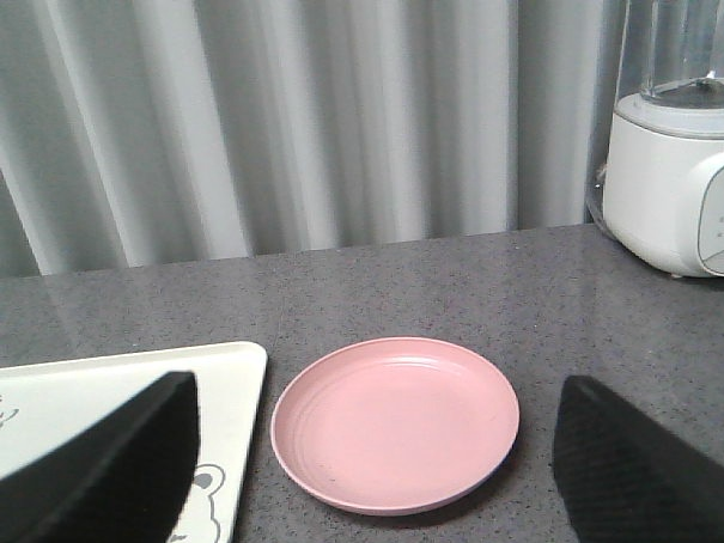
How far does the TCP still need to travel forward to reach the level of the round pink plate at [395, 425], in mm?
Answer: 309 millimeters along the approach axis.
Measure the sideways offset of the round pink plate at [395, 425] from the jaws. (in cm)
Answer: It's 1.4 centimeters right.
